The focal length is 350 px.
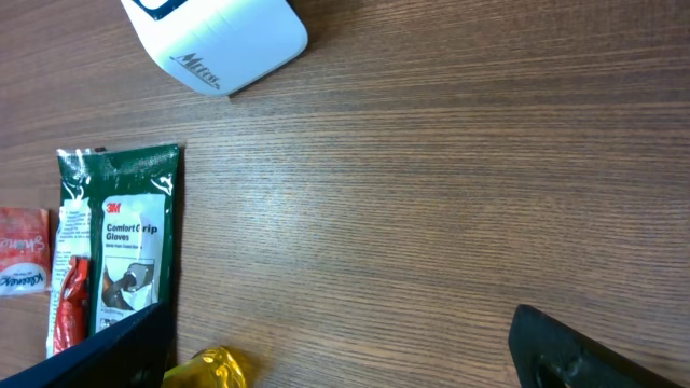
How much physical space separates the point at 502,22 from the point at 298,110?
130 millimetres

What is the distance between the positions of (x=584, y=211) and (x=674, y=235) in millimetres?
35

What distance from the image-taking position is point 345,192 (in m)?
0.216

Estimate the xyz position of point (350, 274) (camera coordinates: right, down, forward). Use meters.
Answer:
(0.006, 0.049, 0.212)

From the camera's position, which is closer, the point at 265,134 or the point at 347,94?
the point at 347,94

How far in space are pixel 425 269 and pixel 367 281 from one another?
0.035 meters

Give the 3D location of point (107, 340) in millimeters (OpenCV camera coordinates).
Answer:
(-48, 30, 71)

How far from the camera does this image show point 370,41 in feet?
0.711

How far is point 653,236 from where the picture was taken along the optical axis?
15.9 cm

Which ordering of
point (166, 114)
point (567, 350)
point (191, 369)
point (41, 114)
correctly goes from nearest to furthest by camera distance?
1. point (567, 350)
2. point (191, 369)
3. point (166, 114)
4. point (41, 114)

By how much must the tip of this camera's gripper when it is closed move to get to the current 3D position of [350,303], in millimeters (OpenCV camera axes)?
(6, 32, 116)

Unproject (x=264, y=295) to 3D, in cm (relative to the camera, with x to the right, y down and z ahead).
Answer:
(-5.1, 6.8, 23.3)

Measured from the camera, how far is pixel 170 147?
264 mm

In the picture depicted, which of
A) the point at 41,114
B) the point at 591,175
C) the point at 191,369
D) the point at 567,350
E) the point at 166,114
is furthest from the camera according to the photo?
the point at 41,114

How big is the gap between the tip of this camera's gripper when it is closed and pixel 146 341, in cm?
4.8

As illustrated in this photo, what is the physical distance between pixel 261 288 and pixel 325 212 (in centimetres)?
6.9

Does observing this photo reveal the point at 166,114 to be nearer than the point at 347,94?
No

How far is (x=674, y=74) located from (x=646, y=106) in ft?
0.056

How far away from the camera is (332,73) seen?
22.5 centimetres

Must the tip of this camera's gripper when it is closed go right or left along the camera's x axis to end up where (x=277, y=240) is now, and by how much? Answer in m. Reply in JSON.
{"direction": "left", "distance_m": 0.042}

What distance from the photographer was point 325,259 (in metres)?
0.219

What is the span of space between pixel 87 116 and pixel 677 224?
421mm

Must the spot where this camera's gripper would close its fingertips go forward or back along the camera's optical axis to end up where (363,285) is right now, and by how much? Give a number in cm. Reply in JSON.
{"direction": "forward", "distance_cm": 11.4}

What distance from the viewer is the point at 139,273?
9.97 inches

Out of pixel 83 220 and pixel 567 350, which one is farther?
pixel 83 220

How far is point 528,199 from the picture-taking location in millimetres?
179

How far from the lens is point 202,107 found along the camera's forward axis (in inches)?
10.38
